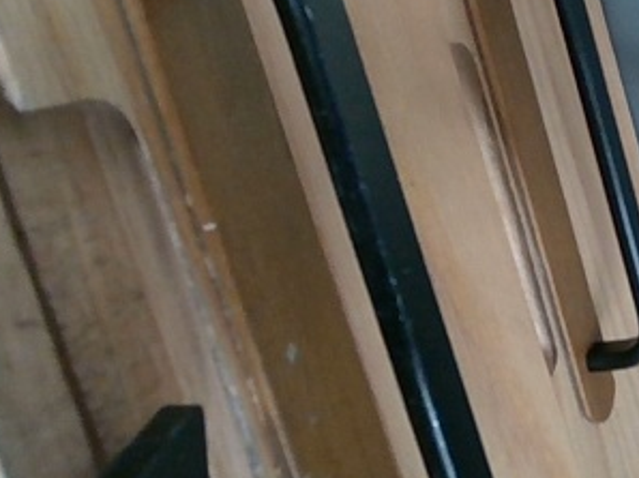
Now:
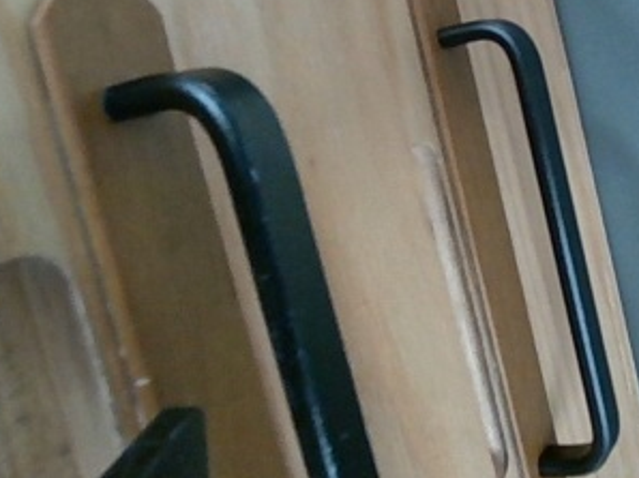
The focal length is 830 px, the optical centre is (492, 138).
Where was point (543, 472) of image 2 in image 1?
[591, 367]
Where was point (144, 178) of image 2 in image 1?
[199, 36]
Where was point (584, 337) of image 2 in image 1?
[627, 231]
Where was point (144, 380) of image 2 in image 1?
[211, 225]
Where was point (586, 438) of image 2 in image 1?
[632, 333]
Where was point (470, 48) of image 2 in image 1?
out of view
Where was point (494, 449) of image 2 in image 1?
[542, 343]
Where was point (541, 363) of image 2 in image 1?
[583, 264]
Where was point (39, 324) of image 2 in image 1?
[107, 174]
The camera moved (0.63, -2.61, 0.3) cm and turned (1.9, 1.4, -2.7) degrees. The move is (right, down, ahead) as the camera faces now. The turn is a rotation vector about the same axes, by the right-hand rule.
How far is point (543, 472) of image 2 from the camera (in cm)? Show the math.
Match in image 1: (591, 367)
Lens distortion: small
Corrected for the turn = (591, 367) rotated by (-1.9, -1.4, 2.7) degrees = (560, 400)
Parallax in y = 400 - 472 = -72 px
Pixels from centre = 400 - 138 = 262 px
Depth = (focal length × move down - pixels from centre × move ahead) / parallax = (830 × (-2.61) - 262 × 0.3) / (-72) = (-2166.3 - 78.6) / (-72) = -2244.9 / (-72) = 31.2 cm
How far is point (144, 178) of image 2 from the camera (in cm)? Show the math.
Match in image 1: (199, 36)
Lens distortion: small
Corrected for the turn = (199, 36) rotated by (-1.9, -1.4, 2.7) degrees = (182, 49)
Parallax in y = 49 - 178 = -129 px
Pixels from centre = 49 - 138 = -89 px
Depth = (focal length × move down - pixels from centre × move ahead) / parallax = (830 × (-2.61) - (-89) × 0.3) / (-129) = (-2166.3 - (-26.7)) / (-129) = -2139.6 / (-129) = 16.6 cm
